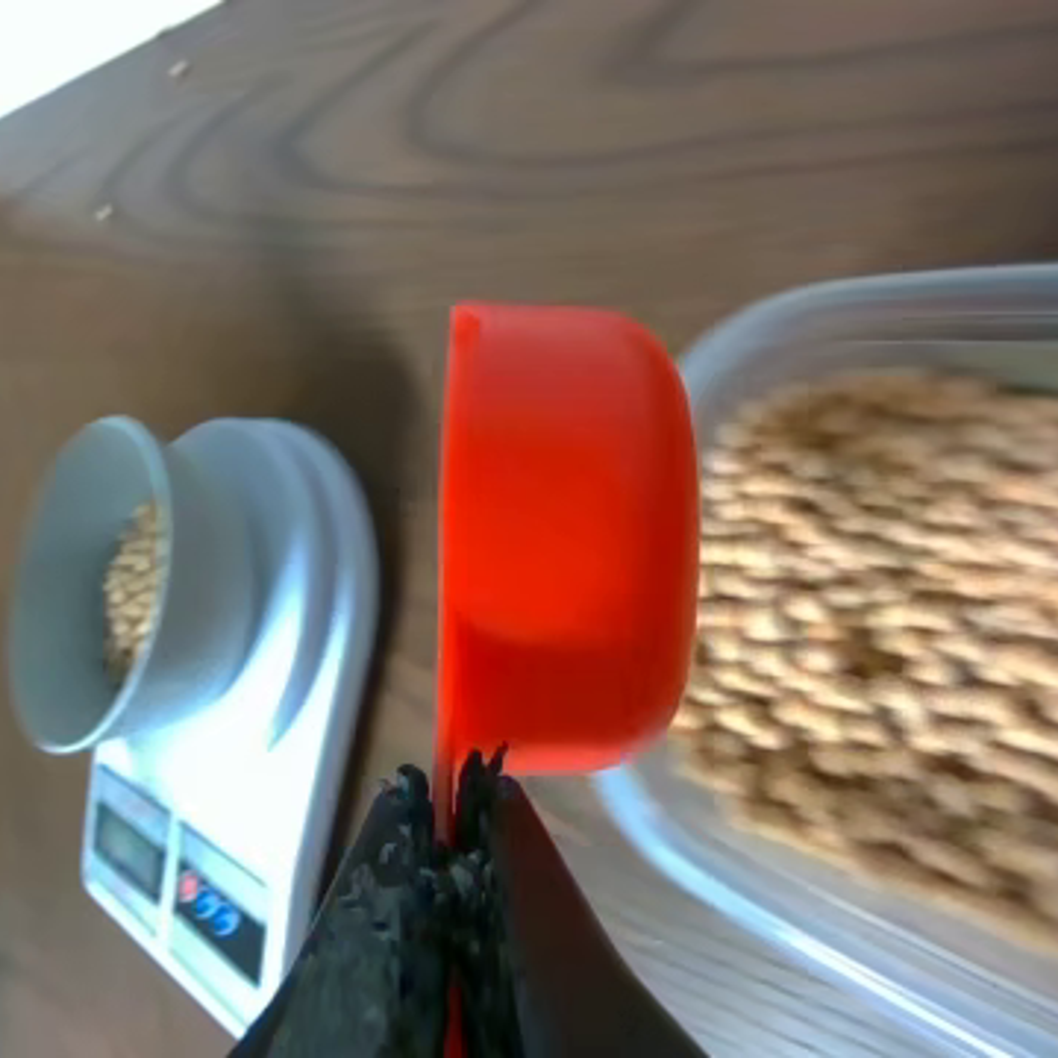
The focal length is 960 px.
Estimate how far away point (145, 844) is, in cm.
39.7
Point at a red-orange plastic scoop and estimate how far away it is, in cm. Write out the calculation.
Position in the image: (571, 474)
Endpoints: (564, 770), (572, 309)
Span in the image = √((572 - 564)² + (770 - 309)²) = 461 px
Actual span ≈ 5.5 cm
Depth = focal length × actual span / span in the image = 960 × 5.5 / 461 = 11.5 cm
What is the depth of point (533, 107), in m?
0.339
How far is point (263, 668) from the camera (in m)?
0.329
